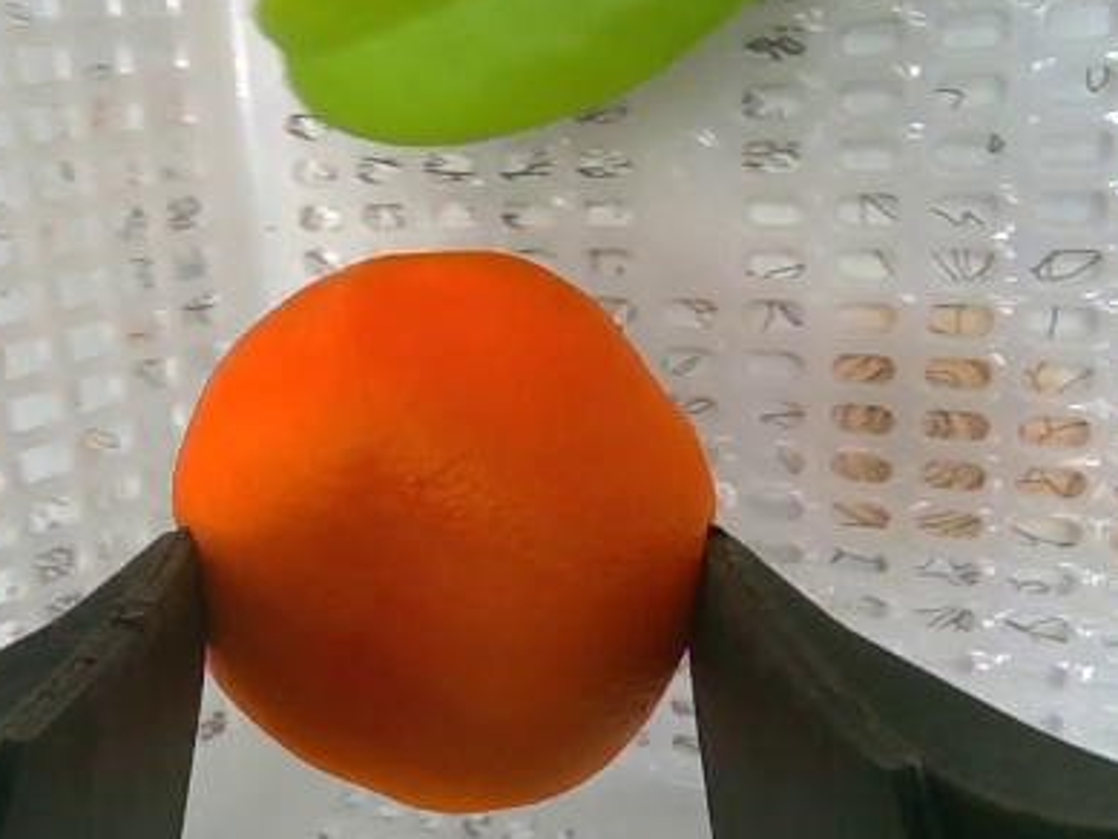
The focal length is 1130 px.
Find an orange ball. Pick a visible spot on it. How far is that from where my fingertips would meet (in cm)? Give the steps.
Where the fingertips would meet: pixel (456, 560), depth ≈ 14.9 cm
Orange ball: pixel (444, 532), depth ≈ 12.4 cm
Ahead = object depth - fingertip depth = 12.4 - 14.9 = -2.5 cm
Right of the fingertips ≈ -0.1 cm
Down from the fingertips ≈ -0.6 cm
Total distance = √(ahead² + right² + down²) = √((-2.5)² + (-0.1)² + (-0.6)²) = 2.6 cm
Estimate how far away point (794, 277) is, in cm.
20.4
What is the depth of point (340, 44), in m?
0.176
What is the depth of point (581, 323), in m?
0.137
